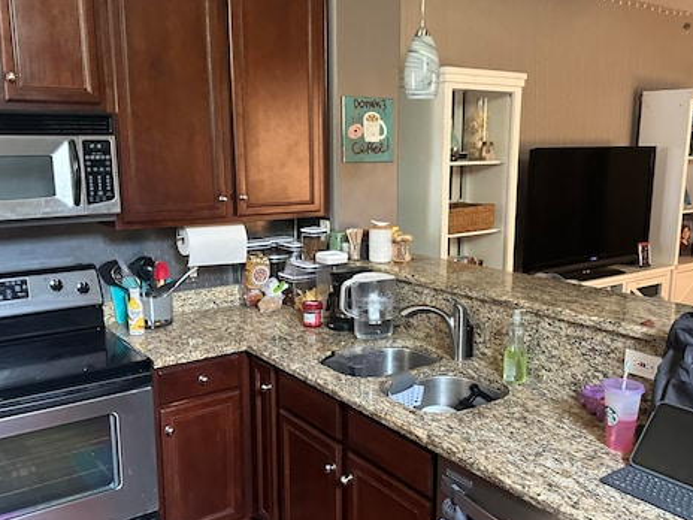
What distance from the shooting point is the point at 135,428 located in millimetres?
2245

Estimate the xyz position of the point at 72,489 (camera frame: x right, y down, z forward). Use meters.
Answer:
(-0.91, 0.77, 2.17)

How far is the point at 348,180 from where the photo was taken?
3003 mm

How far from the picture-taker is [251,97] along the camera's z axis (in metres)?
2.68

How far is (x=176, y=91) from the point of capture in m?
2.49

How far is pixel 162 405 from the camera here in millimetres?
2333

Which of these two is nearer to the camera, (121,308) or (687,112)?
(121,308)

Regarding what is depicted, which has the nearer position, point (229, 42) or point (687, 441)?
point (687, 441)

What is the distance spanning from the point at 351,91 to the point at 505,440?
181 cm

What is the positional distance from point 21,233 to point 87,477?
96 cm

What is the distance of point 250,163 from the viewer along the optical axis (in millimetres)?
2713

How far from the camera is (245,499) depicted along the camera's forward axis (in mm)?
2612

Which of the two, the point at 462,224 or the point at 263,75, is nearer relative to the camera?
the point at 263,75

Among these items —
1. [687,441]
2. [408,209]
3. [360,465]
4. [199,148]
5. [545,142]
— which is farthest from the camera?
[545,142]

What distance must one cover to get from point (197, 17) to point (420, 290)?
136cm

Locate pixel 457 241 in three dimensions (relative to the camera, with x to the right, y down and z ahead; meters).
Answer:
(0.64, -0.11, 3.72)

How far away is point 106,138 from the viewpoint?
2.29 metres

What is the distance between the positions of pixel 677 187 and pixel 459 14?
2.03 m

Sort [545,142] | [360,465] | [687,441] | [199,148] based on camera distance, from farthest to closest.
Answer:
[545,142] > [199,148] > [360,465] > [687,441]

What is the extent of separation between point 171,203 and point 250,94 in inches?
21.8

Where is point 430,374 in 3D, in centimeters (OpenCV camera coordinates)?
(29, 39, 222)

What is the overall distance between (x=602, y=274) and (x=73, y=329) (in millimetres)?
3231

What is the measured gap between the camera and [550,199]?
3.97m
